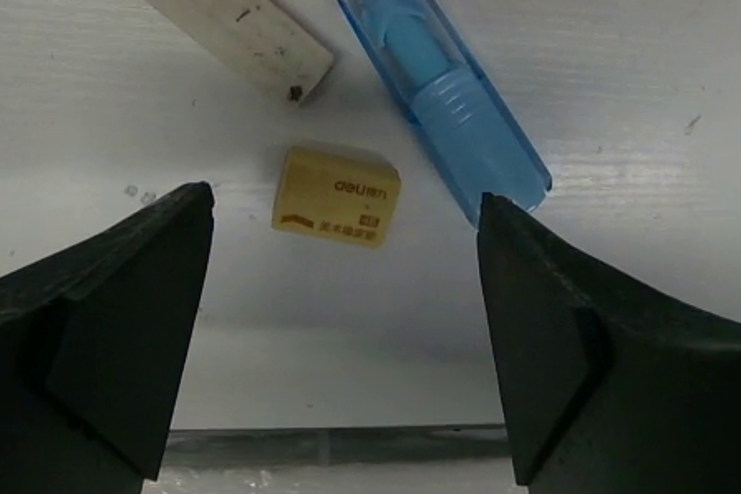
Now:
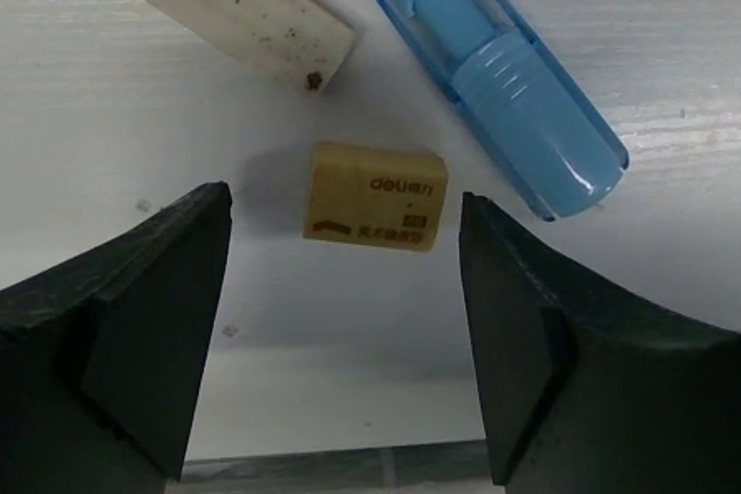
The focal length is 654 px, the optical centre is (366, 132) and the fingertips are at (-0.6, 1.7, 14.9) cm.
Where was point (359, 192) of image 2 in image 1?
[324, 192]
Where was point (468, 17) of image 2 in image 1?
[429, 52]
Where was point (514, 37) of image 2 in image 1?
[465, 72]
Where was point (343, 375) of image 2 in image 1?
[293, 358]
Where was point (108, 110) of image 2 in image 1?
[108, 101]
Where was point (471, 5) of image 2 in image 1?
[432, 43]
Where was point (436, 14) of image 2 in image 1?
[403, 47]
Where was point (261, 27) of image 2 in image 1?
[255, 43]
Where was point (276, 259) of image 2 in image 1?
[245, 246]
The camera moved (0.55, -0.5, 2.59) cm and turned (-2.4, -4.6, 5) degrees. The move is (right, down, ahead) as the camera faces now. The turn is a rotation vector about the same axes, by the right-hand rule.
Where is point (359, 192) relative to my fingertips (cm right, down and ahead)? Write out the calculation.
Same point in image 1: (324, 192)
Lens distortion: small
Without the rotation = (324, 192) rotated by (2.4, 4.6, -5) degrees = (381, 166)
Shift in y = 166 - 192 = -26 px
Pixels from centre = 166 - 132 = 34 px
Depth = (focal length * move down - pixels from centre * move ahead) / shift = (654 * (-0.5) - 34 * 2.59) / (-26) = (-327 - 88.06) / (-26) = -415.06 / (-26) = 16.0 cm
Right of the camera = (x - centre x) * depth / focal length = (359 - 366) * 16.0 / 654 = -0.2 cm
Down from the camera = (y - centre y) * depth / focal length = (192 - 132) * 16.0 / 654 = 1.5 cm
From the fingertips = (right, down, depth) - fingertips = (-0.2, 1.5, 16.0) - (-0.6, 1.7, 14.9) = (0.4, -0.2, 1.1) cm
Between the fingers? maybe
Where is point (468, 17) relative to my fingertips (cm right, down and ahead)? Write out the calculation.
Same point in image 1: (429, 52)
Lens distortion: small
Without the rotation = (429, 52) rotated by (2.4, 4.6, -5) degrees = (474, 15)
Shift in x = 474 - 468 = 6 px, too small to triangulate
Estimated depth ≈ 14.0 cm
Right of the camera = (x - centre x) * depth / focal length = (468 - 366) * 14.0 / 654 = 2.2 cm
Down from the camera = (y - centre y) * depth / focal length = (17 - 132) * 14.0 / 654 = -2.5 cm
From the fingertips = (right, down, depth) - fingertips = (2.2, -2.5, 14.0) - (-0.6, 1.7, 14.9) = (2.8, -4.2, -0.9) cm
Between the fingers? no
